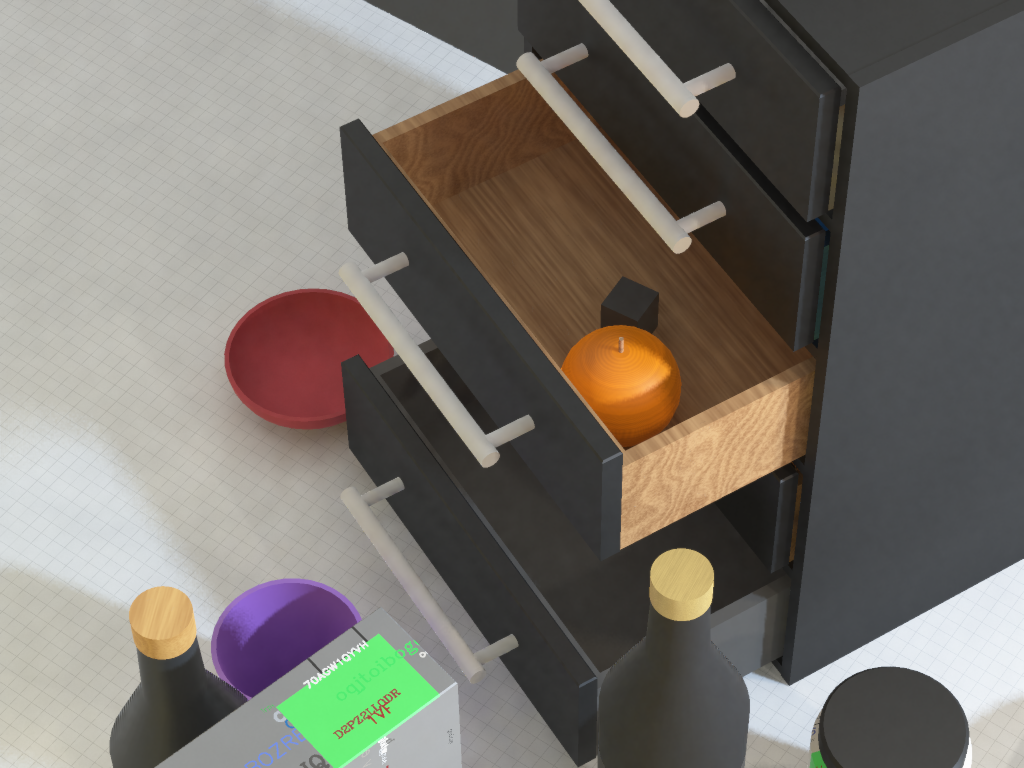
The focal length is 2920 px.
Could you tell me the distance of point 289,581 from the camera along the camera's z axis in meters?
1.63

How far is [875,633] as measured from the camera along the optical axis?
67.02 inches

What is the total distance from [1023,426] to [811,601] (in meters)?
0.15

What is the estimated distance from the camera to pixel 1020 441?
5.344 ft

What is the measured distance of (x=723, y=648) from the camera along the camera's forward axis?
5.394 ft

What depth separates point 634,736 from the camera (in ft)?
4.73

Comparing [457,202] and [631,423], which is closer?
[631,423]

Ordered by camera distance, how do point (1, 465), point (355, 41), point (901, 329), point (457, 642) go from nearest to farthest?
point (901, 329) < point (457, 642) < point (1, 465) < point (355, 41)

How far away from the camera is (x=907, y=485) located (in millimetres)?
1592

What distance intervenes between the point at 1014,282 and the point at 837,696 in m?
0.24

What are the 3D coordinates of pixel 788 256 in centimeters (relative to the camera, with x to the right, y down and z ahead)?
(13.3, -6.2, 140.9)

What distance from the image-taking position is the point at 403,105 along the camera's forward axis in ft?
6.48

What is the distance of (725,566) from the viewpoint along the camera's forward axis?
1727 millimetres

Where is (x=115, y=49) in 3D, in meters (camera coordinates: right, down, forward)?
(-0.273, -0.230, 2.011)

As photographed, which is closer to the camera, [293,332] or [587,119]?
[587,119]

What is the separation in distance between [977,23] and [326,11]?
2.609ft

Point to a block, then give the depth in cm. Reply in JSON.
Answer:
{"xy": [631, 306], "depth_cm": 155.9}

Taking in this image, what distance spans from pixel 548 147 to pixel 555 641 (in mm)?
284
